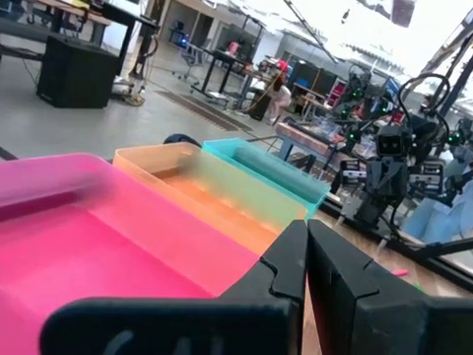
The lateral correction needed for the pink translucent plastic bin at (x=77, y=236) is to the left.
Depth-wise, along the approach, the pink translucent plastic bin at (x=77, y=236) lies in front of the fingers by 0.205 m.
